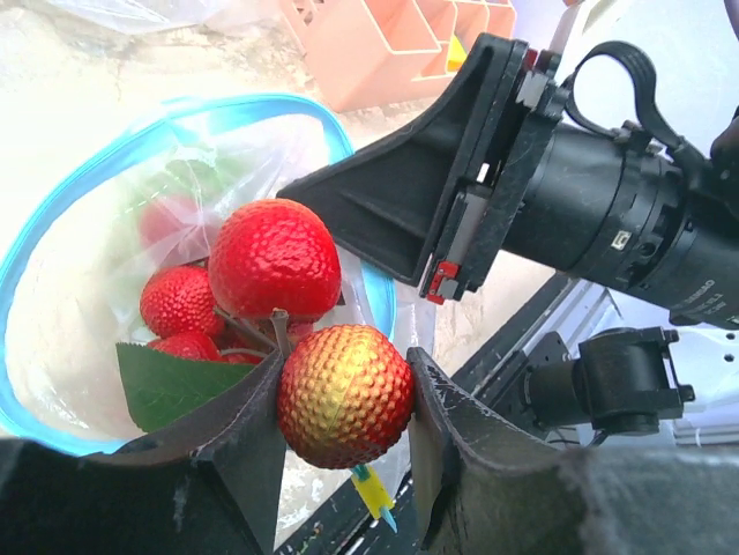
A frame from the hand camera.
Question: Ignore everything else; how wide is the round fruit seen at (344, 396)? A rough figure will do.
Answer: 3 cm

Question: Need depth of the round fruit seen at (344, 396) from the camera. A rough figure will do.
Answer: 11 cm

